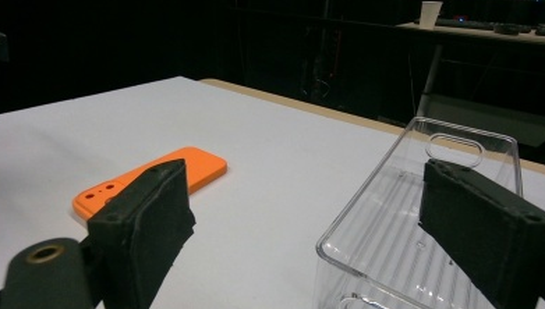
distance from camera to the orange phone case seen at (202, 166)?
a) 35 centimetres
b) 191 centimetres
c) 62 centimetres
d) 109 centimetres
a
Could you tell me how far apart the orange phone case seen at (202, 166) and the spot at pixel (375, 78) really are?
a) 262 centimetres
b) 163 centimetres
b
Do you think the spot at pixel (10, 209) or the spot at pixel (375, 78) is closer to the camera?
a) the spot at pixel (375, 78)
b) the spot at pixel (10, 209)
b
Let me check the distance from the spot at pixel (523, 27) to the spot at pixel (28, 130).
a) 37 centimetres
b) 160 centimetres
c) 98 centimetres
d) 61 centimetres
b
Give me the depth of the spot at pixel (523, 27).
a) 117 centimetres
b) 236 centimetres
a
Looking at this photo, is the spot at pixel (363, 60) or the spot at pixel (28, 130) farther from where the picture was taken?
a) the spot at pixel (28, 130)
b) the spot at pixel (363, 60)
b
